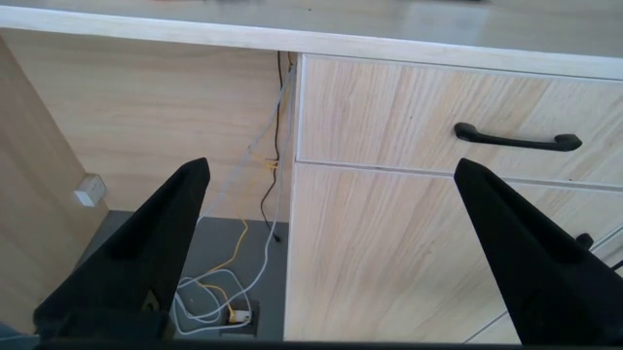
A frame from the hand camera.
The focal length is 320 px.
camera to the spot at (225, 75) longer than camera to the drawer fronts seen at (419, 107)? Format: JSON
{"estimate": true}
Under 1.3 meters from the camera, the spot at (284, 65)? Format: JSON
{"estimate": true}
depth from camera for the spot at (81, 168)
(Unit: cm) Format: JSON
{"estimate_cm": 113.1}
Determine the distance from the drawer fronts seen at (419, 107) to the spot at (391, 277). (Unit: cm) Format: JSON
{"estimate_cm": 36.0}
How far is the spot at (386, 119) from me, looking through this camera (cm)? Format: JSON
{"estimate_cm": 32.2}
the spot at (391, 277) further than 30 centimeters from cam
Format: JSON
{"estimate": true}
